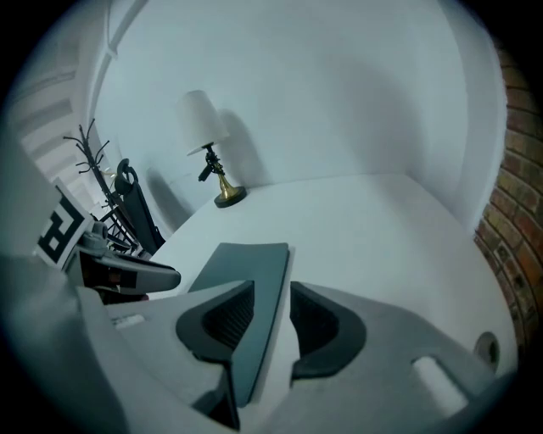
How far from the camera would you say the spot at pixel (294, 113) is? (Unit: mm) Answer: 342 mm.
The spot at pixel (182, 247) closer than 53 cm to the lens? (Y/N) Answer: Y.
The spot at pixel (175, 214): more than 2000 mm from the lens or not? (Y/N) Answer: N.
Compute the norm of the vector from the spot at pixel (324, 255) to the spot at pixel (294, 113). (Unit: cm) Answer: 42.0 cm.
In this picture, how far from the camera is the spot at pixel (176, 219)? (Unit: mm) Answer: 930 mm.
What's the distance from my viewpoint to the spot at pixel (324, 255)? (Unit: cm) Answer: 19.5 cm.
